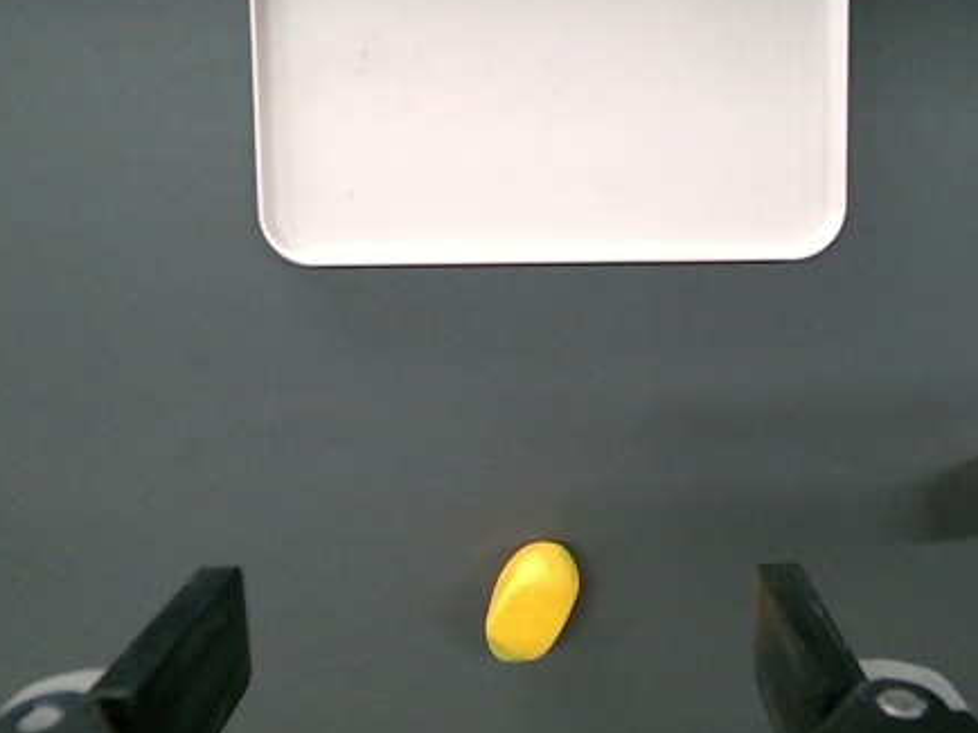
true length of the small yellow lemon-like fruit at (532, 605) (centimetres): 7.7
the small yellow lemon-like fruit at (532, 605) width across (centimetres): 5.0
